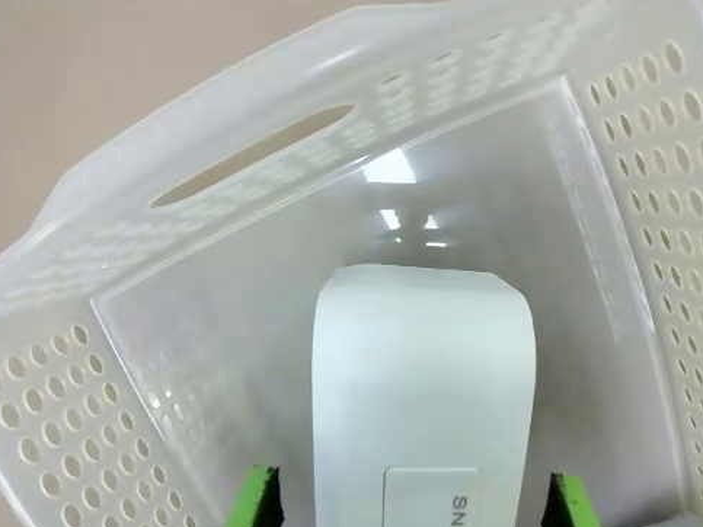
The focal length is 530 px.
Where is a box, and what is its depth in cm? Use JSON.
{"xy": [425, 358], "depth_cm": 9.4}
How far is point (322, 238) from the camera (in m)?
0.175
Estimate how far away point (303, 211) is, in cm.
17.3
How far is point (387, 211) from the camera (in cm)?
17.2
